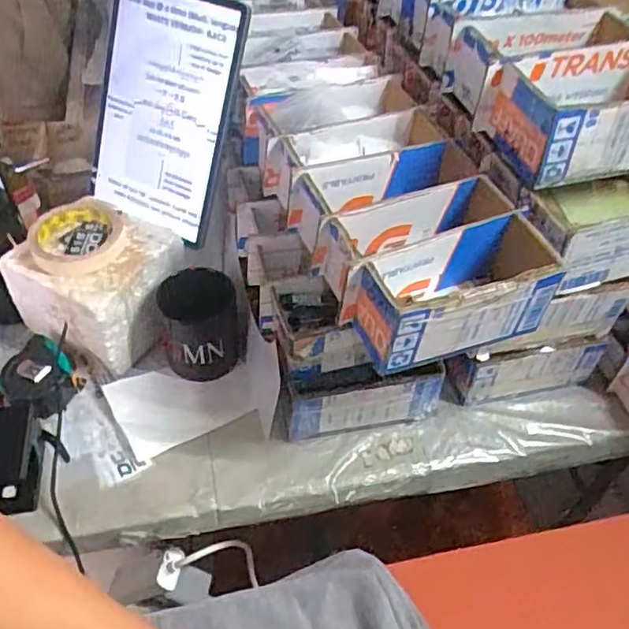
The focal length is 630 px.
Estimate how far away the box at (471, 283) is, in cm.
50.9
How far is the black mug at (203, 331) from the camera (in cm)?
67.4
